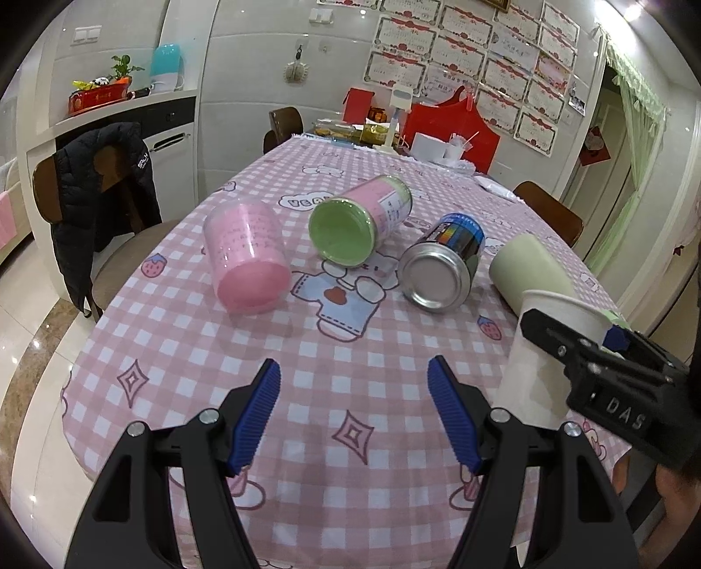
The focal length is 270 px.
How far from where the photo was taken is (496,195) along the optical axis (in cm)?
71.2

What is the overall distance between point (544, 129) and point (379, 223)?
151.8 cm

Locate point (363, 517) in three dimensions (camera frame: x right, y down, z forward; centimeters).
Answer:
(0.6, 11.5, 10.3)

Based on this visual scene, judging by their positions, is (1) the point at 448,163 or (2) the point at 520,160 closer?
(1) the point at 448,163

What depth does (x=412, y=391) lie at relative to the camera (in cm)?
17.0

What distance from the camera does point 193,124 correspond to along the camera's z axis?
39.89 inches

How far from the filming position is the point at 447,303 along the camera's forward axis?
0.21 m

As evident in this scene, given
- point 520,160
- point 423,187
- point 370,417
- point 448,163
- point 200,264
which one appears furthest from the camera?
point 520,160

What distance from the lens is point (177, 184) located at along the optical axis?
1.08 m

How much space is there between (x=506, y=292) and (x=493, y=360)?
3.50 inches

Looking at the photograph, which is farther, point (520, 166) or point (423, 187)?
point (520, 166)

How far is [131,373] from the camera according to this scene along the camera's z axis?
12.4 centimetres

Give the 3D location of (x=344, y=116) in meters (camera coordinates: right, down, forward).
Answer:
(-0.032, -0.736, 0.954)

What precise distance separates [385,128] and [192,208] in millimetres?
1147

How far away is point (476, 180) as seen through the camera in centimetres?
76.8

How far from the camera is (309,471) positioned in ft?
0.39

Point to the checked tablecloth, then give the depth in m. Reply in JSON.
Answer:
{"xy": [351, 377], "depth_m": 0.170}

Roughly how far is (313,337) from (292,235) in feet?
0.45
